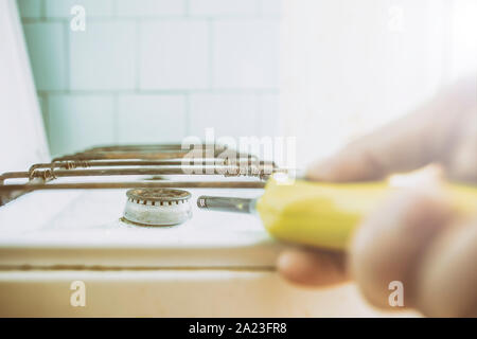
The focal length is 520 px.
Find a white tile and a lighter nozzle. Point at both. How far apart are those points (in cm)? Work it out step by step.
White tile: pixel (174, 55), depth ≈ 93.9 cm
Lighter nozzle: pixel (226, 203), depth ≈ 53.7 cm
Difference across the image ≈ 26.4 cm
Depth difference = 93.9 - 53.7 = 40.2 cm
Distance = sqrt(difference across the image^2 + depth difference^2) = sqrt(26.4^2 + 40.2^2) = 48.1 cm
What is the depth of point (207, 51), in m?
0.937
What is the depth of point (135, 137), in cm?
96.1
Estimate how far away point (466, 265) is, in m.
0.396
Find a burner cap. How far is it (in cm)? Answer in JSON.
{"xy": [157, 207], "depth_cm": 56.9}
